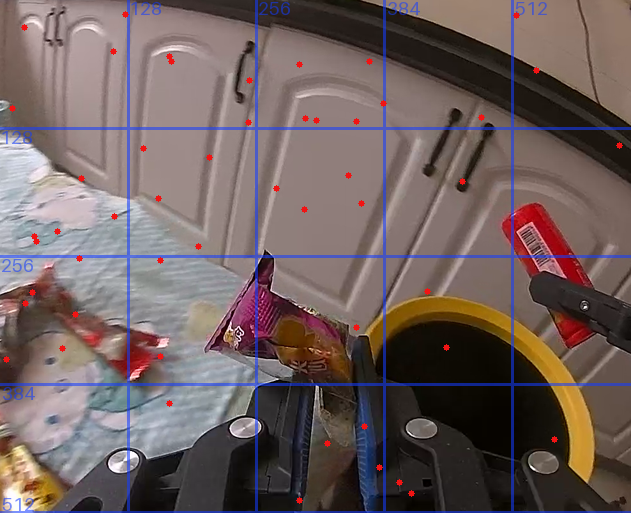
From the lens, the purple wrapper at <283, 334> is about 3.8 inches away.
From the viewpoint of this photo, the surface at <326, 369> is 3.8 inches away.
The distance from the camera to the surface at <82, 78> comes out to 36.0 inches.
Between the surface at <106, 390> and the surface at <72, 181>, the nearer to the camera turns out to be the surface at <106, 390>.
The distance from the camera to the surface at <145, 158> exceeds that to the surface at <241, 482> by 34.3 inches.
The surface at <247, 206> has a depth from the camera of 34.0 inches.
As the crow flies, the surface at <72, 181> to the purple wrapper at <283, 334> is 13.8 inches.
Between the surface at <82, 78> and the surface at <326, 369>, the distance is 47.2 inches.
